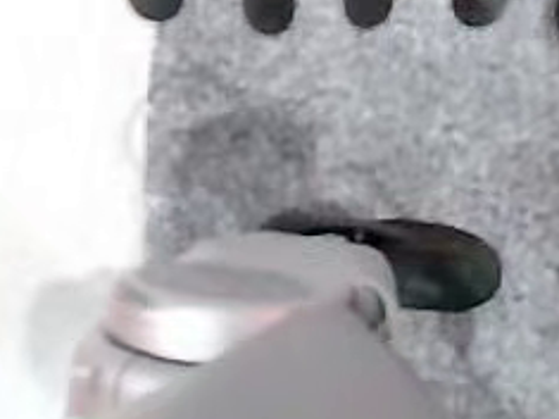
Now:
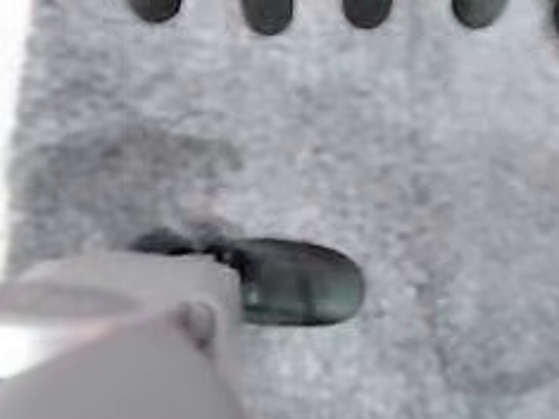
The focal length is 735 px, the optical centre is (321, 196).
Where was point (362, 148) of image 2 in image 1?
[495, 125]
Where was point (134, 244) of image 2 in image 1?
[266, 224]
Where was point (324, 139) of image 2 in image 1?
[454, 116]
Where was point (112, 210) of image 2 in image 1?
[242, 192]
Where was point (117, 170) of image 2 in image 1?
[246, 152]
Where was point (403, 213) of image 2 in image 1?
[540, 192]
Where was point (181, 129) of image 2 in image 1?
[307, 110]
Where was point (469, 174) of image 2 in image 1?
out of view
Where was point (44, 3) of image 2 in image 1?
out of view
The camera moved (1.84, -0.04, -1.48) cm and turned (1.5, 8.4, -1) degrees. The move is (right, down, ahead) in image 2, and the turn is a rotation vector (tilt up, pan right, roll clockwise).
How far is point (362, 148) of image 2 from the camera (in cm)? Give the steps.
In image 1: (495, 125)
Lens distortion: small
With the camera's turn undone = (495, 125) rotated by (-1.5, -8.4, 1) degrees = (385, 148)
Parallax in x = 385 − 362 = 23 px
Pixels from centre = 385 − 321 = 64 px
Depth = (focal length × move right − pixels from centre × move ahead) / parallax = (735 × 1.84 − 64 × (-1.48)) / 23 = (1352.4 − (-94.72)) / 23 = 1447.12 / 23 = 62.9 cm
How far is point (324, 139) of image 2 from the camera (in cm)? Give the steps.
In image 1: (454, 116)
Lens distortion: small
With the camera's turn undone = (454, 116) rotated by (-1.5, -8.4, 1) degrees = (346, 138)
Parallax in x = 346 − 324 = 22 px
Pixels from centre = 346 − 321 = 25 px
Depth = (focal length × move right − pixels from centre × move ahead) / parallax = (735 × 1.84 − 25 × (-1.48)) / 22 = (1352.4 − (-37)) / 22 = 1389.4 / 22 = 63.2 cm
